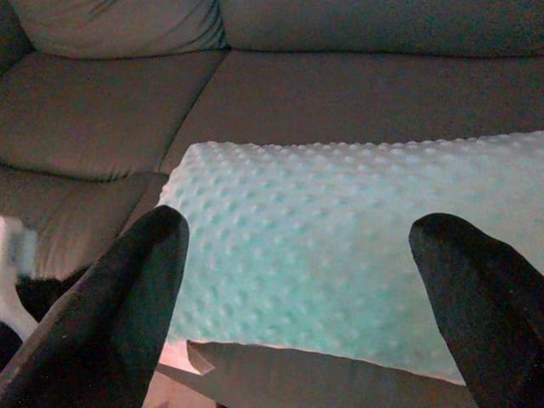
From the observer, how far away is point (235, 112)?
0.48 meters

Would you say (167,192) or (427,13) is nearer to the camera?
(167,192)

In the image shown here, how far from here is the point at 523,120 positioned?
361 millimetres

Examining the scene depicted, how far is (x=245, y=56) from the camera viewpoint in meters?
0.55

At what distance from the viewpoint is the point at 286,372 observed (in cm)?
30.2

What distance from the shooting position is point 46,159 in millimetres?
550

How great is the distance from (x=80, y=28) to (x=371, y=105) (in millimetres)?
547

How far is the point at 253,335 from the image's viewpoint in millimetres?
242

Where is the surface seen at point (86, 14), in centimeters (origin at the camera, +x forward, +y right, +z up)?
(59.7, -32.4, 32.6)

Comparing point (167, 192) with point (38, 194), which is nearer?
point (167, 192)

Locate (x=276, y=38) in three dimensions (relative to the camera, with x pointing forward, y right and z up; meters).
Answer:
(0.518, 0.010, 0.246)

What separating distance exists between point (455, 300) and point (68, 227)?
1.636 feet

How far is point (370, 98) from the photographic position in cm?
42.7

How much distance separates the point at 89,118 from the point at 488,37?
58.7 centimetres

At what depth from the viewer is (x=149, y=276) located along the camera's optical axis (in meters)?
0.07

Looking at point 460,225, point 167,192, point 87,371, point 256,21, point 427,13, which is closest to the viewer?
point 87,371

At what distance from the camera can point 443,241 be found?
0.09 meters

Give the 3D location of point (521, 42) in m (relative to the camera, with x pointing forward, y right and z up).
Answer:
(0.403, 0.300, 0.187)

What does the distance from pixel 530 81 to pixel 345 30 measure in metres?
0.23

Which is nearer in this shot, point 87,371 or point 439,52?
point 87,371

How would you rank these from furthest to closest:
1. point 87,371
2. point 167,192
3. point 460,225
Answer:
1. point 167,192
2. point 460,225
3. point 87,371

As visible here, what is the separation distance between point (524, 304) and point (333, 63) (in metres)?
0.47

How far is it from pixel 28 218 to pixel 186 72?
12.86 inches
